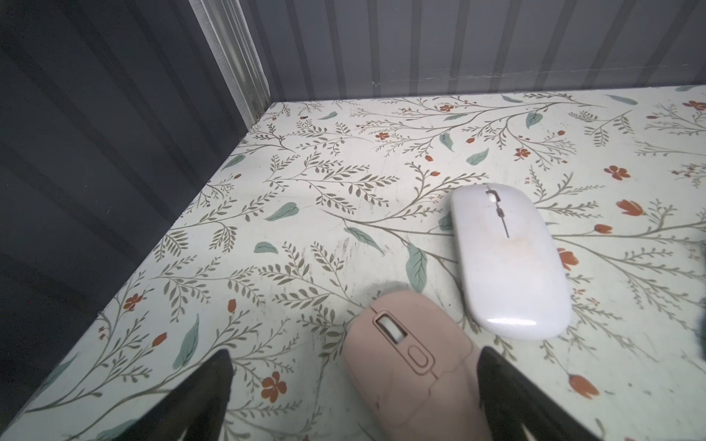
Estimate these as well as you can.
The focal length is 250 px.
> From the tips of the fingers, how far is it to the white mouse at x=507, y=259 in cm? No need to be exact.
11
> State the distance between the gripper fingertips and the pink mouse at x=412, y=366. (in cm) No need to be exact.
3
